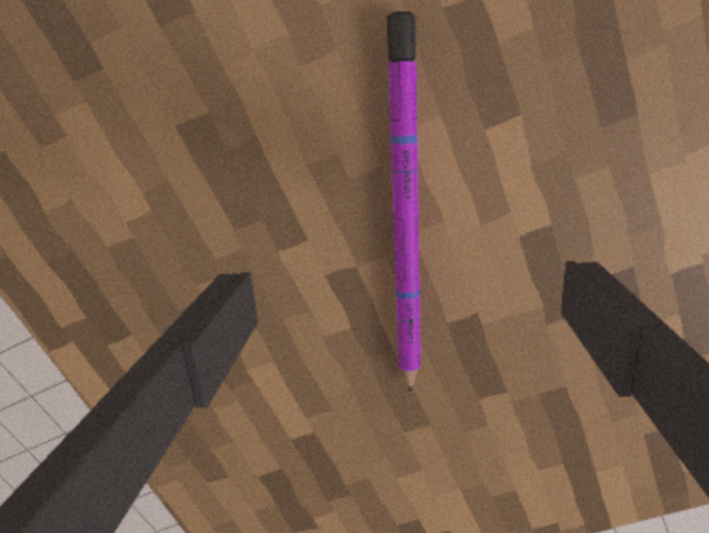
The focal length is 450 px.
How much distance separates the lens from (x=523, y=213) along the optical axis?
152 millimetres

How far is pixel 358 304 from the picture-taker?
172mm

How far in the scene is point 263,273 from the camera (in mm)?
171

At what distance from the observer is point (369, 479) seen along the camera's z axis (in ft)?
0.68

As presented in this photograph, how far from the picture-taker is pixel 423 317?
17.2cm

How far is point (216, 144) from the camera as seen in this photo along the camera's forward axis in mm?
153
